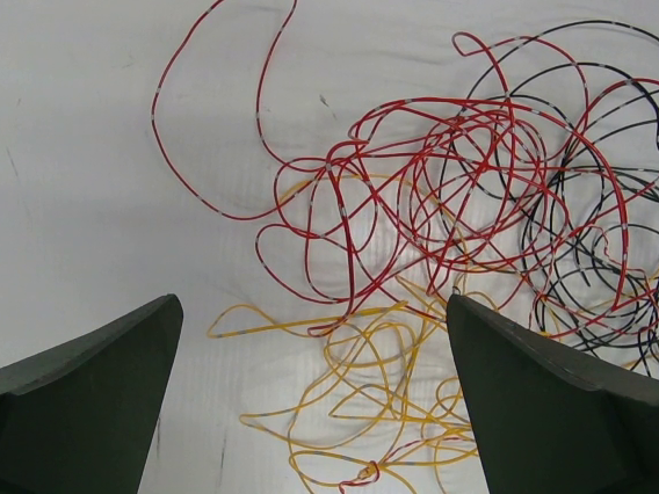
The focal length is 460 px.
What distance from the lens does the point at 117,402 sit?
0.336 feet

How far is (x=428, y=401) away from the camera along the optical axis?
288 millimetres

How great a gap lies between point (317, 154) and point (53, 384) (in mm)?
212

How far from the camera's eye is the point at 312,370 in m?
0.28

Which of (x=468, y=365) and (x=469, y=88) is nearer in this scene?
(x=468, y=365)

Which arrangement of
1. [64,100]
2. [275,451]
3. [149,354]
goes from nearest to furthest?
1. [149,354]
2. [64,100]
3. [275,451]

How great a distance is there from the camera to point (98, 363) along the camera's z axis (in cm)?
9.3

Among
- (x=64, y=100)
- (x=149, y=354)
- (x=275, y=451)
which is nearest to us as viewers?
(x=149, y=354)

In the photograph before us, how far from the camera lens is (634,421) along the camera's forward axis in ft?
0.21

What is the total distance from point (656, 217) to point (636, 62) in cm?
9.6

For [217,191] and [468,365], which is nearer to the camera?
[468,365]

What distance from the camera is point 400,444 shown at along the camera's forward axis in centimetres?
29.0

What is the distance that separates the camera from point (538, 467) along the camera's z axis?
90 millimetres

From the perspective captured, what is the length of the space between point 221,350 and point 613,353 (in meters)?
0.25

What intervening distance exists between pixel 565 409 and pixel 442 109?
0.22m

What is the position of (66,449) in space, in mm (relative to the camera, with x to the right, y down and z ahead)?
(-49, 37, 82)

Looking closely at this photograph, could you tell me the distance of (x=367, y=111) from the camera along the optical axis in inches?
10.63

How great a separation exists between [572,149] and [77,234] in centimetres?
30.3

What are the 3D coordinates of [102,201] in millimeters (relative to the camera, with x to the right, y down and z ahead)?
(-135, -27, 266)

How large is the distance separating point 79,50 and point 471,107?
0.23 metres

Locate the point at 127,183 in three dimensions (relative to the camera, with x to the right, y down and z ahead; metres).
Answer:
(-0.120, -0.037, 0.266)

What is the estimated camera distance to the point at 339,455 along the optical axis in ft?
0.94

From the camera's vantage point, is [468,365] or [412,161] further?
[412,161]
